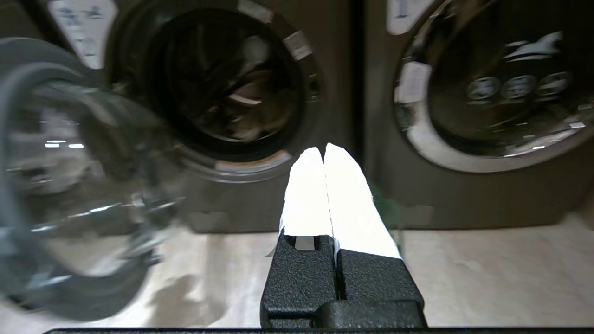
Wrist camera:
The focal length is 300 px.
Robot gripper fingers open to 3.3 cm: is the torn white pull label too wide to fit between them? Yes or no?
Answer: yes
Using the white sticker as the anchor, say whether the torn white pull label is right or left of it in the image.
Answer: right
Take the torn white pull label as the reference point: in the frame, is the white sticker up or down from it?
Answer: up
